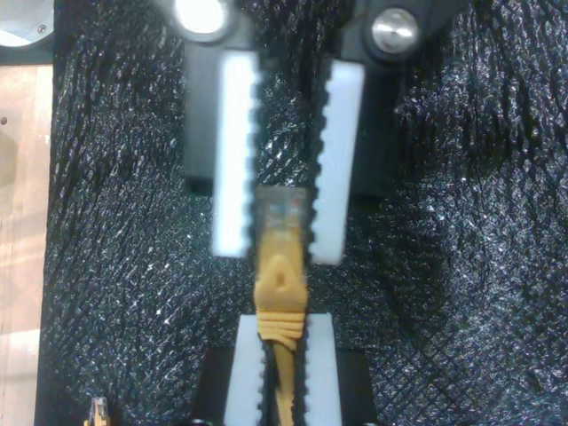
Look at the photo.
> Which is the more distant of point [547, 379] and point [158, 89]?
Point [158, 89]
> If I drew a straight line from point [547, 379] to point [294, 29], how long would it be in inches? A rough figure will do.
About 11 in
> Please tell me the depth of point [499, 308] as seen from the camera. (in inches) A rough figure will do.
About 13 in
> Give the depth of point [371, 235] relative to the camera. (in inches) A rough figure will do.
About 14 in
> What depth would a depth sensor at the camera report for point [355, 300] in inches? A rough figure will do.
About 14 in
